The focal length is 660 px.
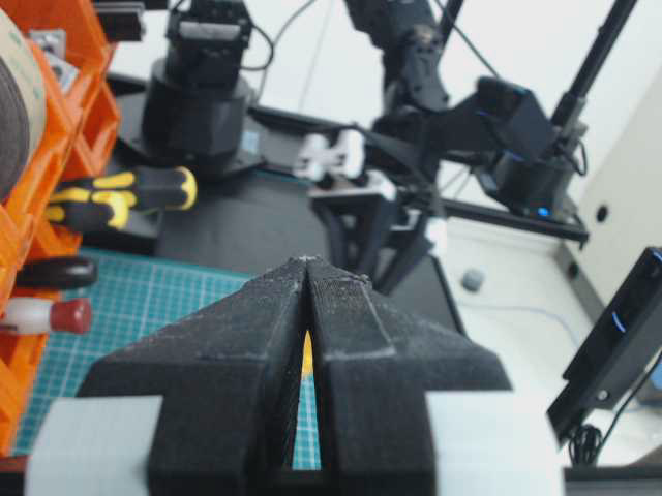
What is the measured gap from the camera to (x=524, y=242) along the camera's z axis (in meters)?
2.240

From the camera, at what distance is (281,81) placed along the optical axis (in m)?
1.837

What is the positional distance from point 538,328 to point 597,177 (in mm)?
574

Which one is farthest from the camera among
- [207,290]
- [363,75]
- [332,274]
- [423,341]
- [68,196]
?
[363,75]

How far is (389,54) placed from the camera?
0.529 meters

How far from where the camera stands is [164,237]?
2.112ft

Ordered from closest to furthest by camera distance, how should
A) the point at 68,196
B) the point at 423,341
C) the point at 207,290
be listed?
the point at 423,341 < the point at 68,196 < the point at 207,290

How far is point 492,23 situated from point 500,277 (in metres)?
0.763

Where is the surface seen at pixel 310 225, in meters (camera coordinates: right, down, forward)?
(-0.008, -0.020, 0.732)

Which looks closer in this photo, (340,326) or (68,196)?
(340,326)

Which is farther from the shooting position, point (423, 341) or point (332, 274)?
point (332, 274)

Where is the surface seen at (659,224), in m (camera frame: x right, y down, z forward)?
(0.928, -0.052, 1.782)

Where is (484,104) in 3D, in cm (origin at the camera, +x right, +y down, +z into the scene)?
(10.8, -9.0, 42.6)

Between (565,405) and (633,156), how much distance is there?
1686 millimetres

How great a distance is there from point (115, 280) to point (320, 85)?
135.9 centimetres

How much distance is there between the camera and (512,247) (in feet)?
7.279

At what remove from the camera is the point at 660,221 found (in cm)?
178.0

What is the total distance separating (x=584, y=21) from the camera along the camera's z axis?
175.8 cm

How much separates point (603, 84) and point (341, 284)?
202.7 cm

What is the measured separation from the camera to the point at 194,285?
59.1 cm

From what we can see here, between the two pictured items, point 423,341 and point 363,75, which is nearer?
point 423,341

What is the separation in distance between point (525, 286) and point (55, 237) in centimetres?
184.4

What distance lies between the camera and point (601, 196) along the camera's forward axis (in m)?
2.065
